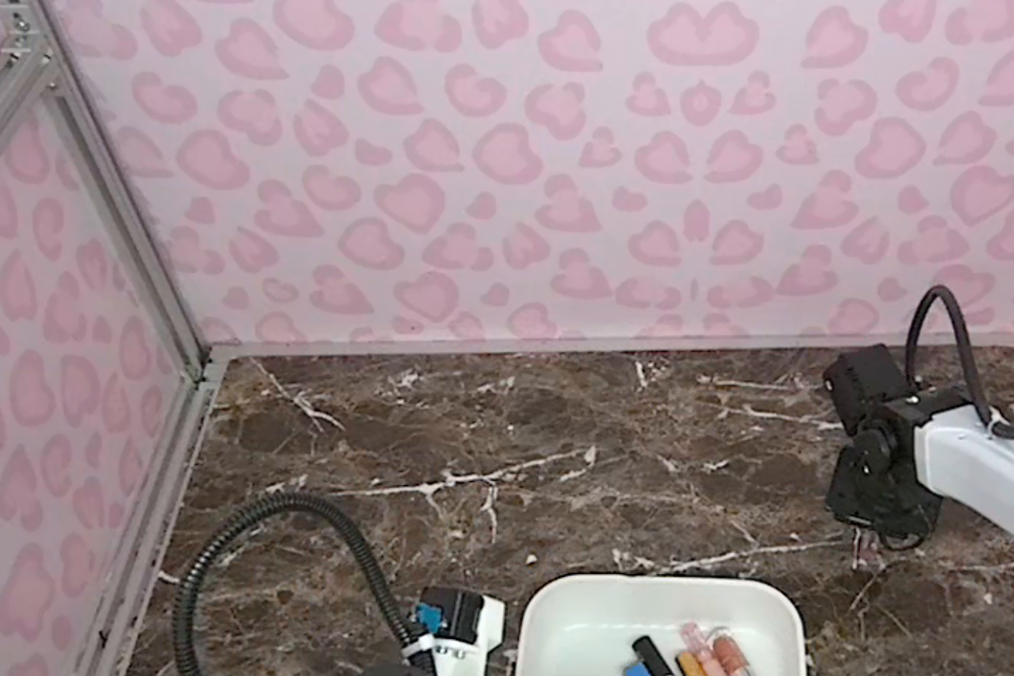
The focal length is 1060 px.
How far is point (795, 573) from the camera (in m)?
1.042
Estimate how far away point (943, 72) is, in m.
1.021
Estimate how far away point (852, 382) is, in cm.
91.3
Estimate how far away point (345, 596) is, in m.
1.035
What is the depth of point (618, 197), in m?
1.128
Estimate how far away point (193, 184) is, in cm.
110.7
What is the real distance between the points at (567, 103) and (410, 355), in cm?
36.8
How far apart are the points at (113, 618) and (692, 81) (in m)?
0.787
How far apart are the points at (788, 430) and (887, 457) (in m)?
0.341
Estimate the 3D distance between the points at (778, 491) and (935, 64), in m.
0.448
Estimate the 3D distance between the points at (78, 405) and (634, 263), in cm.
59.6
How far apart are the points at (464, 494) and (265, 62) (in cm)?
46.2
